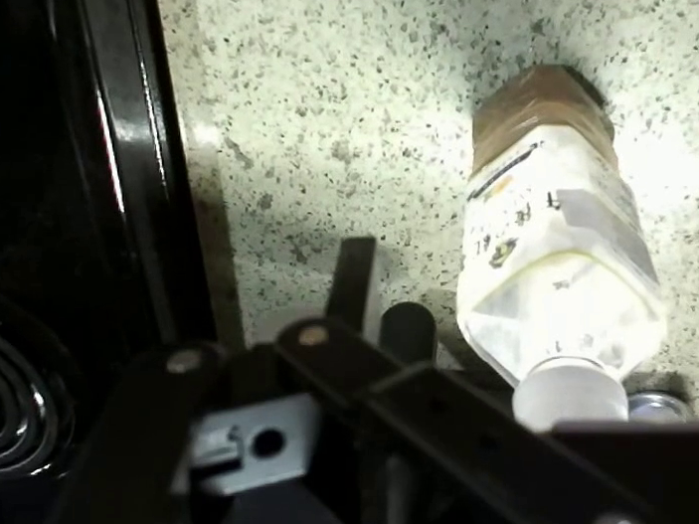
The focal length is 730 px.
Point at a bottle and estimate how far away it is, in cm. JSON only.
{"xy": [562, 309], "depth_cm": 22.5}
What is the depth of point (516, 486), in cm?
7.7
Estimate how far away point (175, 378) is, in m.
0.103
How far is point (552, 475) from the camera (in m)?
0.078
